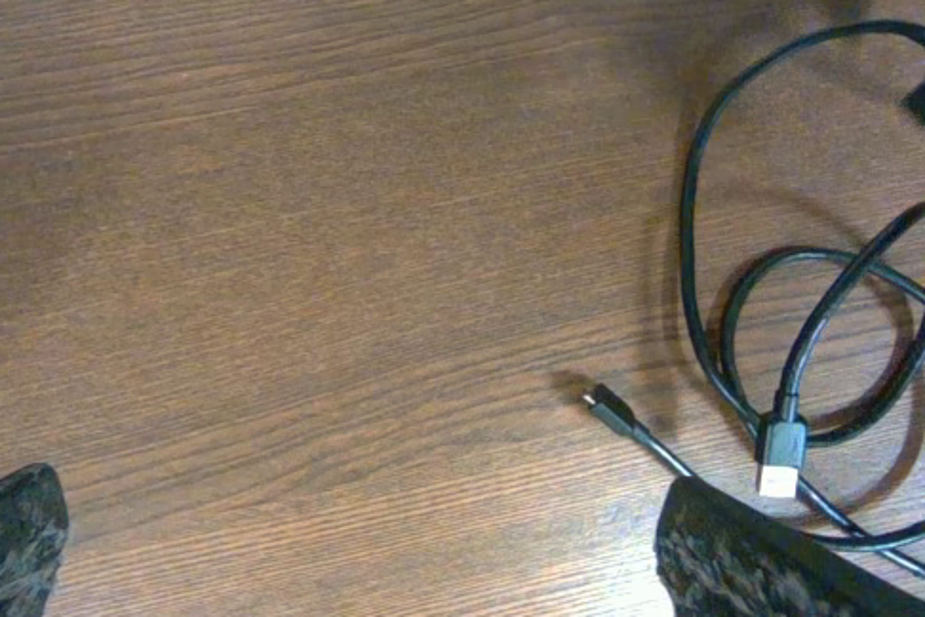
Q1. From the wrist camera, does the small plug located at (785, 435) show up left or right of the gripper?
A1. Right, as far as I can tell.

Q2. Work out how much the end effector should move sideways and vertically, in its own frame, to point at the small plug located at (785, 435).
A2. The gripper should go 16.6 cm right and 9.0 cm down.

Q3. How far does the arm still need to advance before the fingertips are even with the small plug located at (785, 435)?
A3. 12.5 cm in the pointing direction.

